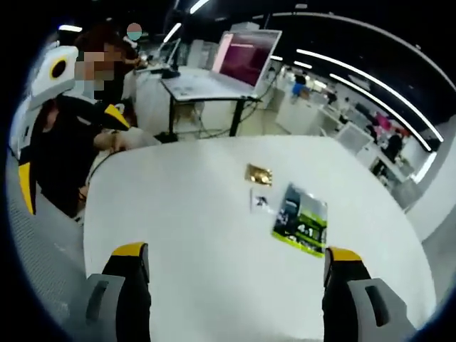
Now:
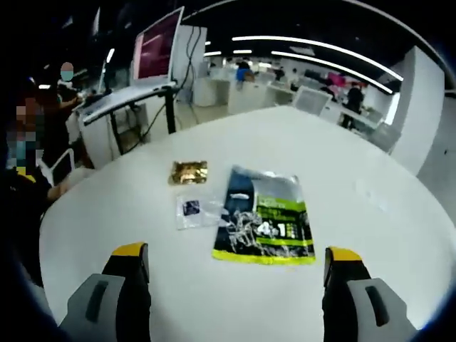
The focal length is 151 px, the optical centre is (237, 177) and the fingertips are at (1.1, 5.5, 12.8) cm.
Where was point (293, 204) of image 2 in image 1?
[320, 220]
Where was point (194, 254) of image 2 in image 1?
[259, 231]
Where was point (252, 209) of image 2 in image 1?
[297, 214]
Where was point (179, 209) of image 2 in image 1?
[251, 199]
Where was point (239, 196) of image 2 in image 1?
[291, 203]
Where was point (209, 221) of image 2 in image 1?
[271, 213]
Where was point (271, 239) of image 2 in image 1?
[303, 235]
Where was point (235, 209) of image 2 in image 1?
[287, 211]
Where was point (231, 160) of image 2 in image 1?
[288, 175]
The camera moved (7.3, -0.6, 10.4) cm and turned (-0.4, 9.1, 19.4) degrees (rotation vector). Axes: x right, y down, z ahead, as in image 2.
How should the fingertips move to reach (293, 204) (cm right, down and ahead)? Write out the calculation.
Match in image 1: (320, 220)
Lens distortion: noticeable, but triangulation still works here
Without the rotation = (320, 220) rotated by (0.4, -9.1, -19.4) degrees = (300, 192)
Disparity in y = 192 - 204 = -12 px
Pixels from centre = 192 - 177 = 15 px
Depth = (focal length · move down - pixels from centre · move ahead) / disparity = (151 · (-0.6) - 15 · 10.4) / (-12) = (-90.6 - 156) / (-12) = -246.6 / (-12) = 20.6 cm
Right of the camera ≈ 8.1 cm
Down from the camera ≈ 3.9 cm
Offset = (right, down, depth) - fingertips = (8.1, 3.9, 20.6) - (1.1, 5.5, 12.8) = (7.0, -1.6, 7.8) cm
If I closed now, would that point be between the fingertips? no
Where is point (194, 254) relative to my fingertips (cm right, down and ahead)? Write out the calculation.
Match in image 1: (259, 231)
Lens distortion: too large to triangulate
Depth ≈ 14.3 cm
Right of the camera ≈ -4.7 cm
Down from the camera ≈ 8.2 cm
Offset = (right, down, depth) - fingertips = (-4.7, 8.2, 14.3) - (1.1, 5.5, 12.8) = (-5.8, 2.7, 1.5) cm
If I closed now, would that point be between the fingertips? no
